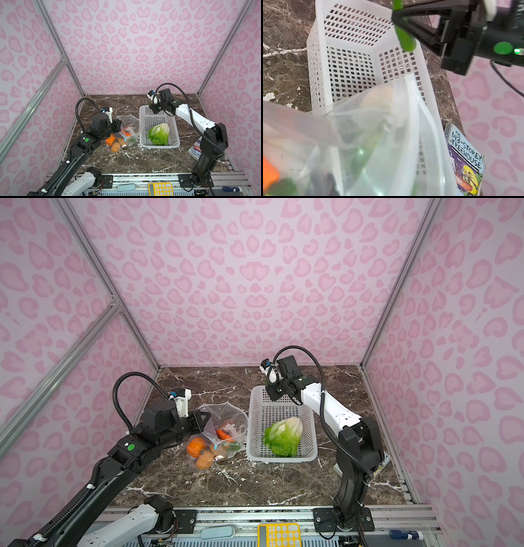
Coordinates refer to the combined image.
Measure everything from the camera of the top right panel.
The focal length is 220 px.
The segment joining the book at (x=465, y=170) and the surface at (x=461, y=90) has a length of 0.281 m.
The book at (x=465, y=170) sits 0.678 m from the camera.
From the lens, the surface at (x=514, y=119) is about 0.802 m away.
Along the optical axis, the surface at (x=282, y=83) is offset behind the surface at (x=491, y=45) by 0.061 m.
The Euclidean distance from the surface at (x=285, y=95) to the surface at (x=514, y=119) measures 0.686 m.
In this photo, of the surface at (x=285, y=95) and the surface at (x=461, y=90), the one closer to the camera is the surface at (x=285, y=95).
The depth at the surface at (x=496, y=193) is 0.838 m.
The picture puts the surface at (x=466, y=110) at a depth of 0.869 m.
